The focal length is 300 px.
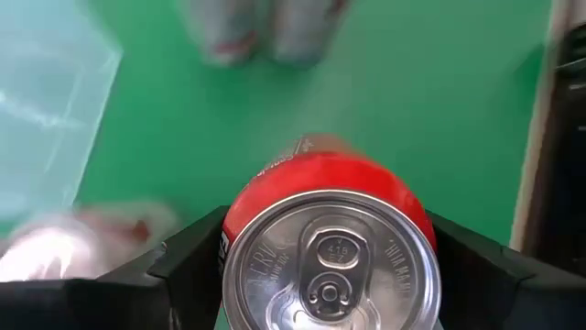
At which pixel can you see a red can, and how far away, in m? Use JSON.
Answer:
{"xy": [330, 240], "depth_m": 0.074}

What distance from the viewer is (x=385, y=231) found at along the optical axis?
0.074 m

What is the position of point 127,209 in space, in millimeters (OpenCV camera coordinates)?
(-141, 35, 247)

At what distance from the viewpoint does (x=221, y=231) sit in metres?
0.087

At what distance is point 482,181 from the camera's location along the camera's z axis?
300 mm

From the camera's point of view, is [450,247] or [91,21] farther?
[91,21]

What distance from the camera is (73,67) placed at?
0.248 metres

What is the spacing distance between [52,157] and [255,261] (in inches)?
9.99

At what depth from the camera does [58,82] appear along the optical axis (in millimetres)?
245

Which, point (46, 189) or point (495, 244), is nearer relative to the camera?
point (495, 244)

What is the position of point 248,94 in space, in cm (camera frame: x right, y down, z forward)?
(-4.3, -6.6, 26.9)

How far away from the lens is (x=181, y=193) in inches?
10.03

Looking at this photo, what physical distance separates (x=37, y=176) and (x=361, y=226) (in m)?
0.280

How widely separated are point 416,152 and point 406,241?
0.237 m

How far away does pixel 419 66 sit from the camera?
297mm

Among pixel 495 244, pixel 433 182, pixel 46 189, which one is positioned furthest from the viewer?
pixel 433 182

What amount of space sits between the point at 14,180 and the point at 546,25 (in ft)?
1.755

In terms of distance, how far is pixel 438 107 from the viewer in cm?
29.7
